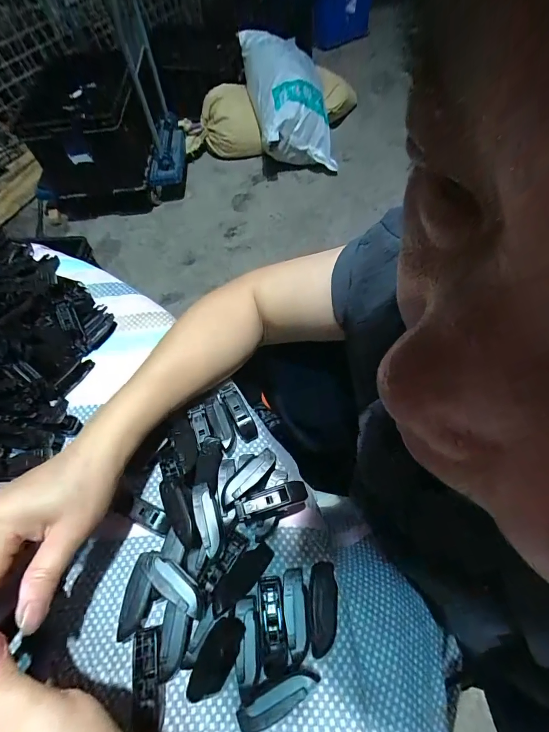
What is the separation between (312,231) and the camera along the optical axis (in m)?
1.746

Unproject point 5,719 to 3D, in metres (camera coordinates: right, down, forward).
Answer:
(-0.120, 0.158, 0.158)

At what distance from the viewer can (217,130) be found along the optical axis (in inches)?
73.12

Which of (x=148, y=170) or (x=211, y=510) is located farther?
(x=148, y=170)

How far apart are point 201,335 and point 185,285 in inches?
49.18

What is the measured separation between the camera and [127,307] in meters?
0.407

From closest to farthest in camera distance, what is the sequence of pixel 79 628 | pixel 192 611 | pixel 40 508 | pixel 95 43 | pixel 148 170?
pixel 40 508
pixel 192 611
pixel 79 628
pixel 148 170
pixel 95 43

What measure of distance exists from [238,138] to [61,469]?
6.971 feet

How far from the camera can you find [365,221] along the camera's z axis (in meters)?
1.720

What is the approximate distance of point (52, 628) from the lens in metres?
0.258

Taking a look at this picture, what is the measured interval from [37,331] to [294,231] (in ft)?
5.101

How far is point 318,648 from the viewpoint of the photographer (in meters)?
0.234

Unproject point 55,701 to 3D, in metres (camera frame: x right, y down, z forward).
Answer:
(-0.102, 0.157, 0.165)

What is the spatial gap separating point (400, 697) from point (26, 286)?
1.677ft

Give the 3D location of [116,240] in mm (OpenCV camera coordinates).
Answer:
(-778, -621, 1739)

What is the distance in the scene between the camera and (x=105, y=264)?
1590mm

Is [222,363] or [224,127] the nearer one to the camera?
[222,363]

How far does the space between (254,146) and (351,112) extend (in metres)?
0.655

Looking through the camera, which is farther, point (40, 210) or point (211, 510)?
point (40, 210)

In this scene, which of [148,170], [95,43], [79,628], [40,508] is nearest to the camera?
[40,508]

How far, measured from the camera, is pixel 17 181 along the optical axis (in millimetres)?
2071

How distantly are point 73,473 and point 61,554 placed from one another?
0.158ft

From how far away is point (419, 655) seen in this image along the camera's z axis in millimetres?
299
